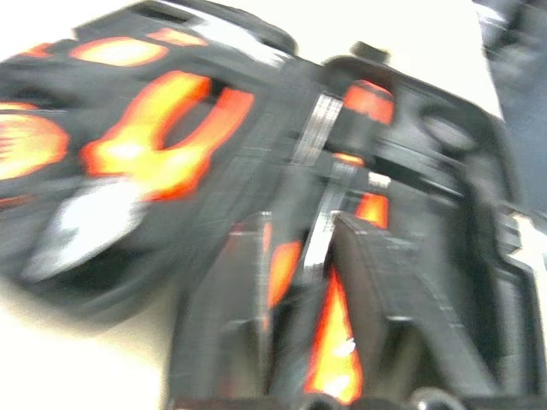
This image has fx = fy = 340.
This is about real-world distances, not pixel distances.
(1) How far is the spot at 73,214 located from the spot at 490,196? No need to be exact.
Solution: 209 mm
(2) Could you estimate how far the spot at 133,149 is from the camera? No need to be exact.
Solution: 154 mm
(3) Is the separation between the spot at 490,196 and the camera under 400 mm? Yes or no?
Solution: yes
